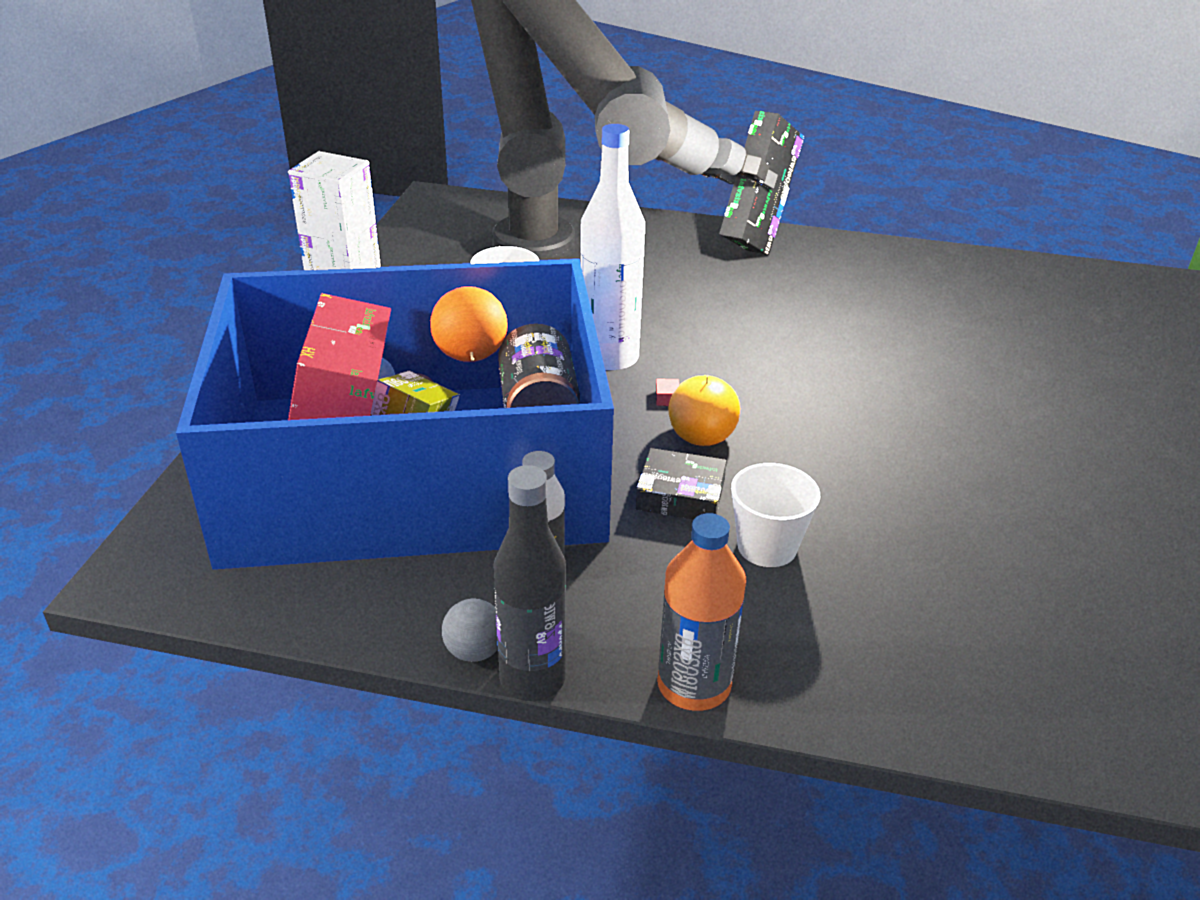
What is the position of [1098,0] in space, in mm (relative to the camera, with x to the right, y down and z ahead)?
(1676, -1511, 3719)

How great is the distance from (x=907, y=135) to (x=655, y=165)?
0.95 meters

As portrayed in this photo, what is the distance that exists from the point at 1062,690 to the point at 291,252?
2.59m

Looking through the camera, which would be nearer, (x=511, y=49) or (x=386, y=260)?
(x=511, y=49)

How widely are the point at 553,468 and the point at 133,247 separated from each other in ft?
8.23

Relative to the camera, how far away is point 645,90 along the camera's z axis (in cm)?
136.5

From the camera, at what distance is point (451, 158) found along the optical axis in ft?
11.99

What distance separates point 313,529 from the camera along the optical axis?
108.9cm

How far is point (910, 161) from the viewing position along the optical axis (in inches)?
145.99

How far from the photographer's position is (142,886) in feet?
5.19

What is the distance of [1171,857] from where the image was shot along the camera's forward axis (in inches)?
65.01

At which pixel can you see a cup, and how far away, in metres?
[773,500], 1.152 metres

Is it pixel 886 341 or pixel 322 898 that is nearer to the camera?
pixel 886 341

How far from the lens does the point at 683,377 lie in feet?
4.58

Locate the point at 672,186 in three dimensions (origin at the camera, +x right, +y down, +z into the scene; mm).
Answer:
(230, -837, 3513)

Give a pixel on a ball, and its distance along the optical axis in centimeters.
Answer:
(471, 630), 98.0 centimeters

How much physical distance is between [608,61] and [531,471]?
71.7 centimetres

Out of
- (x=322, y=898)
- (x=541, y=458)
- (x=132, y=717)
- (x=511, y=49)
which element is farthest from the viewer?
(x=132, y=717)

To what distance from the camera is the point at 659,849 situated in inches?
64.78
